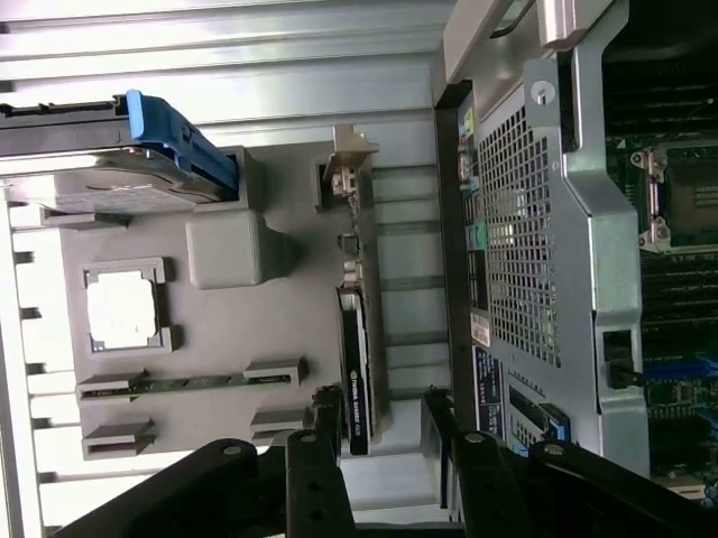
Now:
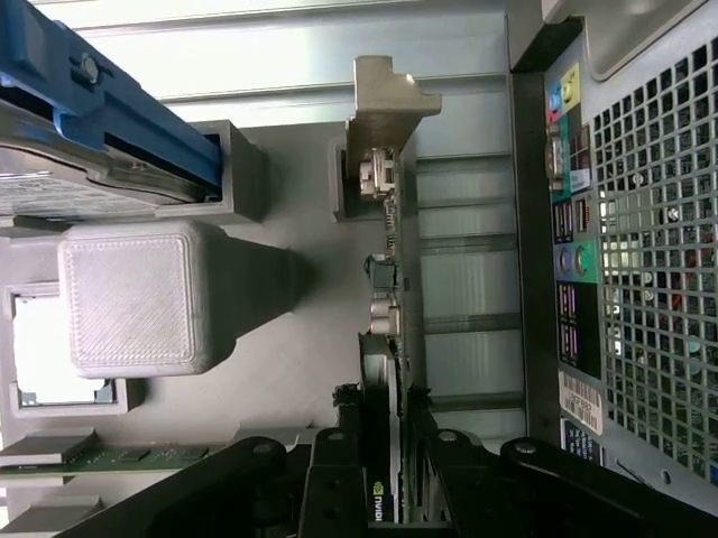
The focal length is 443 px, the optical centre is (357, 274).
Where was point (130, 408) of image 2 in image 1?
[173, 349]
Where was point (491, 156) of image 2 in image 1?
[424, 165]
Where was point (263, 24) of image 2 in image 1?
[260, 71]
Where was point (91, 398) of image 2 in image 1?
[145, 343]
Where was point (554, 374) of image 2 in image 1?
[467, 316]
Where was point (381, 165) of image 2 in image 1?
[347, 176]
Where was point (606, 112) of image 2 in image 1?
[483, 141]
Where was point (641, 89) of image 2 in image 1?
[498, 128]
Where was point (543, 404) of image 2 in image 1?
[460, 336]
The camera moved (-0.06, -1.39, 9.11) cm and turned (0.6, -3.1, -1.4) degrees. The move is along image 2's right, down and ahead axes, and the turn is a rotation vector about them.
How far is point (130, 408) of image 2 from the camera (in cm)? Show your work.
Match in image 1: (173, 349)
Lens distortion: small
With the camera's turn undone = (173, 349) rotated by (-0.6, 3.1, 1.4) degrees = (198, 348)
Shift in x = 198 - 130 = 68 px
Pixels from centre = 198 - 357 = -159 px
Depth = (focal length * move right - pixels from centre * move ahead) / shift = (443 * (-0.06) - (-159) * 9.11) / 68 = (-26.58 - (-1448.49)) / 68 = 1421.91 / 68 = 20.9 cm
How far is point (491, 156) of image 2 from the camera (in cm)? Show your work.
Match in image 1: (424, 165)
Lens distortion: small
With the camera's turn undone = (424, 165) rotated by (-0.6, 3.1, 1.4) degrees = (451, 171)
Shift in x = 451 - 491 = -40 px
Pixels from centre = 451 - 357 = 94 px
Depth = (focal length * move right - pixels from centre * move ahead) / shift = (443 * (-0.06) - 94 * 9.11) / (-40) = (-26.58 - 856.34) / (-40) = -882.92 / (-40) = 22.1 cm
